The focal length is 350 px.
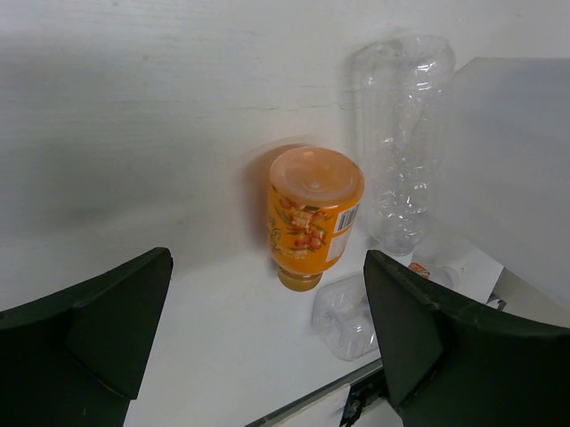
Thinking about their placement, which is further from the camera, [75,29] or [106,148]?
[106,148]

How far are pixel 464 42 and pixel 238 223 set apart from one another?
25.8 centimetres

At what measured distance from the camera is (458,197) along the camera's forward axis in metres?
0.294

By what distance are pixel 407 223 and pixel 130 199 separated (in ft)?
0.766

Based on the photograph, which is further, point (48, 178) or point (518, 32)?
point (518, 32)

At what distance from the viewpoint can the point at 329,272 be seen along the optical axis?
1.202 ft

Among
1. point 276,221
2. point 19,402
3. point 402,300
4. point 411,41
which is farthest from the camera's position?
point 411,41

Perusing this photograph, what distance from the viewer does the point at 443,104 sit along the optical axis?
0.255 meters

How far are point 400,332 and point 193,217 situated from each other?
17.8 cm

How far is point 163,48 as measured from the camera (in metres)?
0.189

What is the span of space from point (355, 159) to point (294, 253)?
0.115 metres

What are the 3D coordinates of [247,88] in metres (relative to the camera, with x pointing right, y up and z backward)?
(-0.020, 0.083, -0.225)

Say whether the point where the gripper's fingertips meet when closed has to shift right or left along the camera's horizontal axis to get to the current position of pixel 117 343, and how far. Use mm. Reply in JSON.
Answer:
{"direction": "left", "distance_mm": 43}

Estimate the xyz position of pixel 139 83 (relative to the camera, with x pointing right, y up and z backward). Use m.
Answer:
(-0.076, 0.074, -0.191)

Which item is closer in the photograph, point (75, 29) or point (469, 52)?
point (75, 29)

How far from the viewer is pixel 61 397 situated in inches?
3.07

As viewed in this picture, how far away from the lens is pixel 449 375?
74 millimetres

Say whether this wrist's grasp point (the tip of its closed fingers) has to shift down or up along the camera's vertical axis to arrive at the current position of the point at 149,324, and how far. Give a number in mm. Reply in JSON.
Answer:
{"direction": "down", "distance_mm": 23}

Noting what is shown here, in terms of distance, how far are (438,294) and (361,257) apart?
0.295m

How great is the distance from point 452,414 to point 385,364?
0.046 metres

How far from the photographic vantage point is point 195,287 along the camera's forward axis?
0.281m

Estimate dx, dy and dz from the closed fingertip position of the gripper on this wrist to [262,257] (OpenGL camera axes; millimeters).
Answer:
(-8, -19, -155)

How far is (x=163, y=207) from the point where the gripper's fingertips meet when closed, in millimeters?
113

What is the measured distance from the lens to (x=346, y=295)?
0.404 m

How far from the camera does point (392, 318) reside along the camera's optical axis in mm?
112

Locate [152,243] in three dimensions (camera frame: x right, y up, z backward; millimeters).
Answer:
(-87, -18, -242)

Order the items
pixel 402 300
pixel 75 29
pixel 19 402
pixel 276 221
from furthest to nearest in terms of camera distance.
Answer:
pixel 276 221 → pixel 75 29 → pixel 402 300 → pixel 19 402
